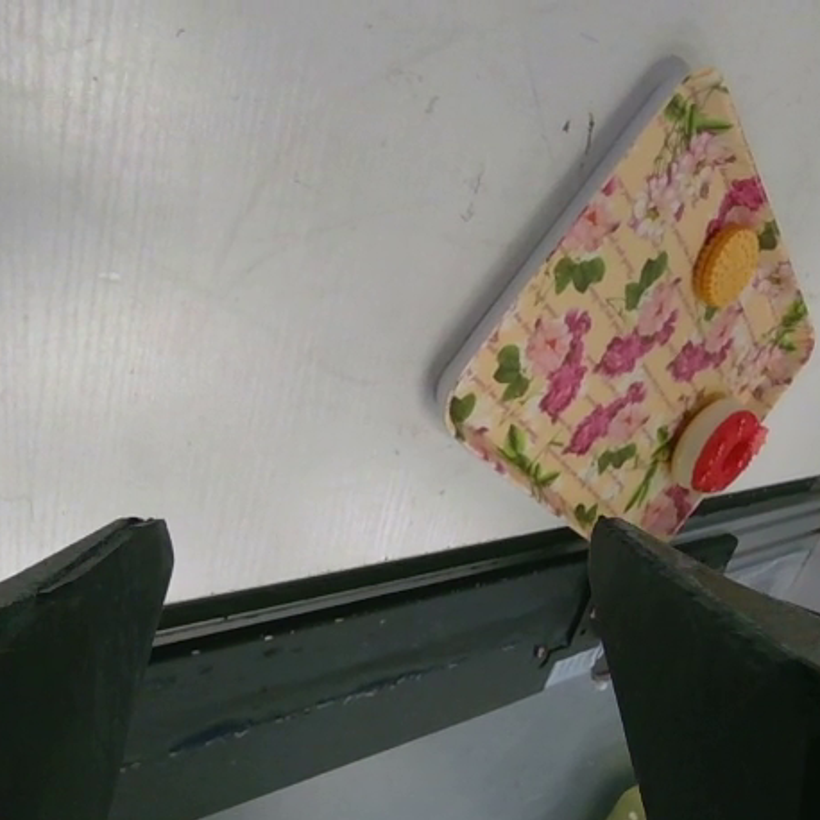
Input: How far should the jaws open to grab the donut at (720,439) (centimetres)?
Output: 6.5 centimetres
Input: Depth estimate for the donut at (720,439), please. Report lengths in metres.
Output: 0.513 metres
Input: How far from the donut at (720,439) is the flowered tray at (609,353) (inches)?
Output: 5.1 inches
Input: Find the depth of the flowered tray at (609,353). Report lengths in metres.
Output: 0.440 metres
